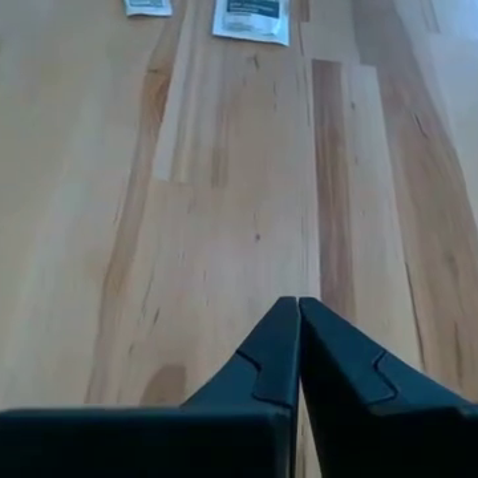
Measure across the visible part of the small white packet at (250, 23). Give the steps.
True span ~ 5.2 cm
Edge pixels: (214, 23), (288, 23)
Span in the image = 288 - 214 = 74 px
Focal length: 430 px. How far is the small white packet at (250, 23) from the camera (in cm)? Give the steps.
Depth = focal length * true span / span in the image = 430 * 5.2 / 74 = 30.2 cm
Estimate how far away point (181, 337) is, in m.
0.183
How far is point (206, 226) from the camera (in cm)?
21.2
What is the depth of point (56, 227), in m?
0.201
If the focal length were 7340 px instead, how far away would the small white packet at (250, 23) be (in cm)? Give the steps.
Depth = focal length * true span / span in the image = 7340 * 5.2 / 74 = 515.8 cm
